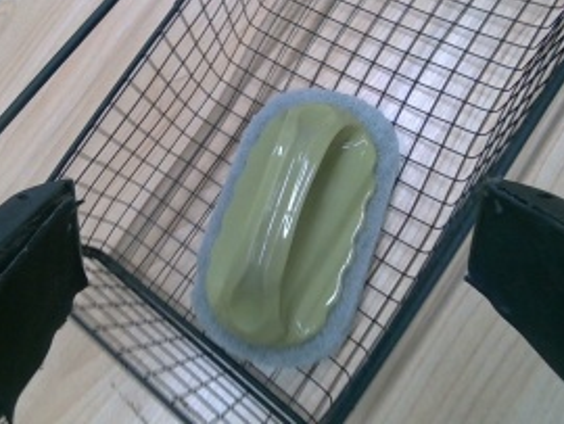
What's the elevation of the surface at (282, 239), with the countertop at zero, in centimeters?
5.1 cm

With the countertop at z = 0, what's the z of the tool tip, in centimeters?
12.9 cm

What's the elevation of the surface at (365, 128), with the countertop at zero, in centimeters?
3.0 cm

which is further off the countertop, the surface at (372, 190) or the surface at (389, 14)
the surface at (372, 190)

